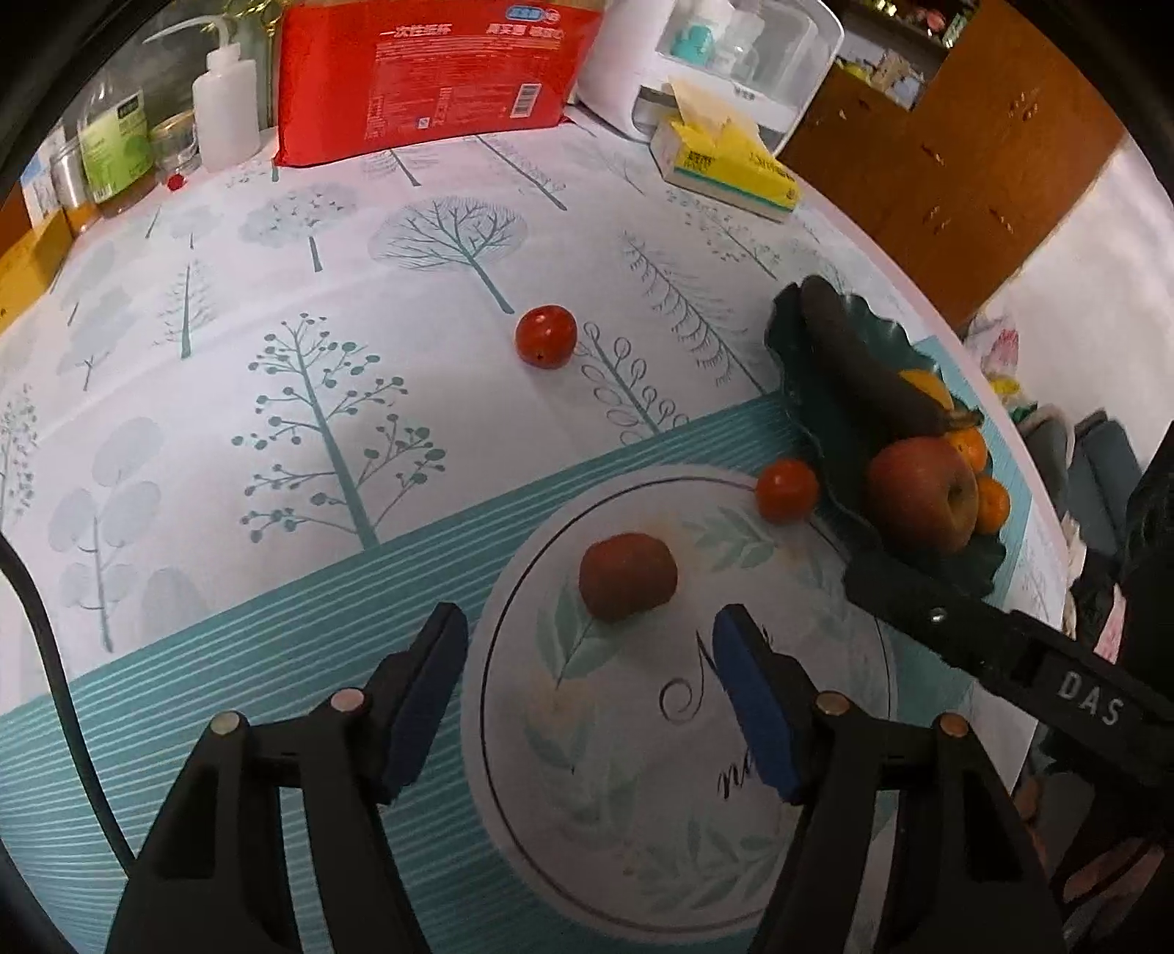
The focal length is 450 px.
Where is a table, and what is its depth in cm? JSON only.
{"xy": [219, 456], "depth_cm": 13.8}
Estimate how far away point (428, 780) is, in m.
0.117
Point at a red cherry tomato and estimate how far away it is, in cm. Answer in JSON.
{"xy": [545, 337], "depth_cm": 18.0}
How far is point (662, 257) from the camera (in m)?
0.268
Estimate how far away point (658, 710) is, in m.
0.146
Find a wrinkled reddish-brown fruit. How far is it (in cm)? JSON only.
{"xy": [628, 577], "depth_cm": 13.9}
